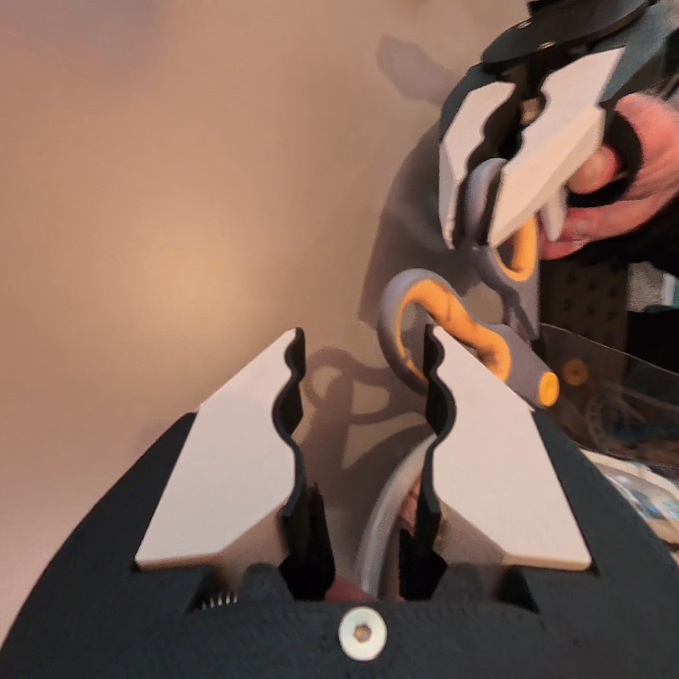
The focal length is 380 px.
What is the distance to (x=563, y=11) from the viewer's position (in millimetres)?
197

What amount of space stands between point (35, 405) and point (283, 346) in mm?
143

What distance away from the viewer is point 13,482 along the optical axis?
18.0 centimetres

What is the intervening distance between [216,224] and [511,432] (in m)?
0.192

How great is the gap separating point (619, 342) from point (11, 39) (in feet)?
1.380

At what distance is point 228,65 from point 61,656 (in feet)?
0.864

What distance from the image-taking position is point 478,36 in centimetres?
29.5

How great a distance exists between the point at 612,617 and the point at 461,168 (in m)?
0.155

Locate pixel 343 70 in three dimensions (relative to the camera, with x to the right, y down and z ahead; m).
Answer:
(0.004, -0.166, 0.254)

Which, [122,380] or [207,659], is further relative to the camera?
[122,380]

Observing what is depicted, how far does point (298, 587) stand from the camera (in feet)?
0.709

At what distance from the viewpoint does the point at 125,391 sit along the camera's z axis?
198 mm

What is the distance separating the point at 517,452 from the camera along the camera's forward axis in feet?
0.250

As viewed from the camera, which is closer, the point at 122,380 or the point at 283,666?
the point at 283,666

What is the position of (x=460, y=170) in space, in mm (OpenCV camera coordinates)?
(50, -68, 158)

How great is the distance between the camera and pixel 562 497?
0.217 feet

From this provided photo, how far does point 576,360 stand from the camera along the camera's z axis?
24.7cm

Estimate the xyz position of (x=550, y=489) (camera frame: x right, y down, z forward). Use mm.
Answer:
(41, 29, 68)

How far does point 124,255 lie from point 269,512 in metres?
0.181

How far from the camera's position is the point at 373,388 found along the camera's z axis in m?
0.246
